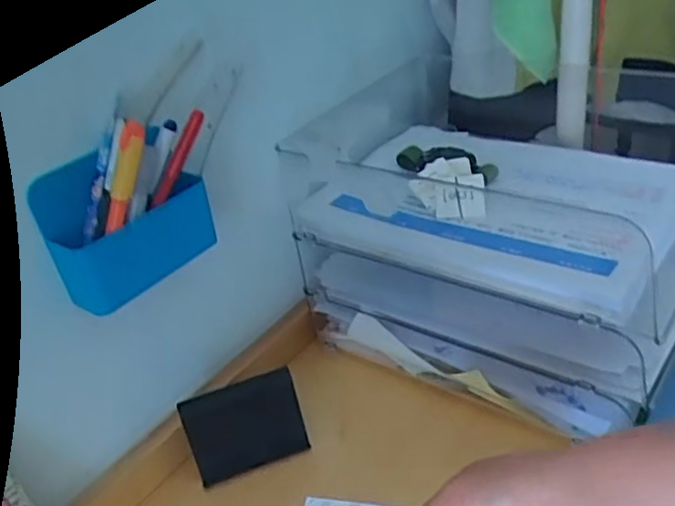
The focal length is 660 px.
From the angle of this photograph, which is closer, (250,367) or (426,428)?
(426,428)

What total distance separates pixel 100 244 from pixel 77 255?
1.7 cm

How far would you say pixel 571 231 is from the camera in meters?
0.527

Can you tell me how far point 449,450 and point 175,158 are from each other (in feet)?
1.141

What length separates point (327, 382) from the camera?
64.5 centimetres

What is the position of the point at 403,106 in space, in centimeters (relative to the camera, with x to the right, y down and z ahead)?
(8.7, -19.3, 86.6)

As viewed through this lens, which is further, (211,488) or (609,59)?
(609,59)

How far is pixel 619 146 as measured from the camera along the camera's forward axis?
0.915 meters

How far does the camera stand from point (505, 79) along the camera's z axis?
32.43 inches

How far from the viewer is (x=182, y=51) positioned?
0.499m

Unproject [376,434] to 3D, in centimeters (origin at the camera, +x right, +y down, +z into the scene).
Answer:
(3.6, 17.1, 62.0)

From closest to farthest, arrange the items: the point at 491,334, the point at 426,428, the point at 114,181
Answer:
1. the point at 114,181
2. the point at 491,334
3. the point at 426,428

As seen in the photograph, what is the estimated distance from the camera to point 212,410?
0.557 m

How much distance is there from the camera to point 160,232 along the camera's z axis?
489mm

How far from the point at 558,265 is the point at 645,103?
488mm

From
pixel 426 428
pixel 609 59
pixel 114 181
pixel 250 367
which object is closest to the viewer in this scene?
pixel 114 181

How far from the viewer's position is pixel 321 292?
0.643 metres

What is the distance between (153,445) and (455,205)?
0.336 m

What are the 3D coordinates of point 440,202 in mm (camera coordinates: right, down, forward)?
(90, -44, 581)

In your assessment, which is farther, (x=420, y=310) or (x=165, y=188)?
(x=420, y=310)

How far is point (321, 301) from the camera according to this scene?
0.645 meters

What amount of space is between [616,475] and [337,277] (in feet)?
1.054

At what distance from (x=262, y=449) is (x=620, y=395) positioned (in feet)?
0.974
